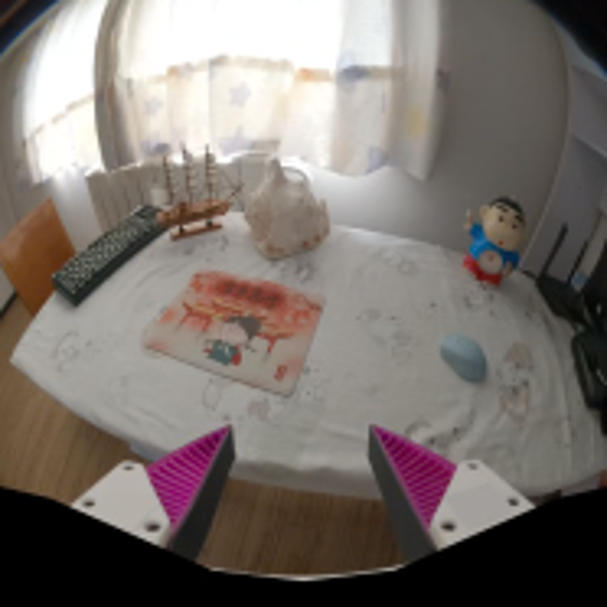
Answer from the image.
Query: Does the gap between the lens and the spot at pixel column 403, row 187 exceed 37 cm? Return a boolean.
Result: True
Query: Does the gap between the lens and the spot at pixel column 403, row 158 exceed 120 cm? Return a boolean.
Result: False
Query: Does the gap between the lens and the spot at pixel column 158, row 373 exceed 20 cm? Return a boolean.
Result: True
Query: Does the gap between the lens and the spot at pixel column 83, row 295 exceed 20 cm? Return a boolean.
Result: True
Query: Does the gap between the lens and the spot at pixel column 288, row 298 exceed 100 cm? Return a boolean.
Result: False
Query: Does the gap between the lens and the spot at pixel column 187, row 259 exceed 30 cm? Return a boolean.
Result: True
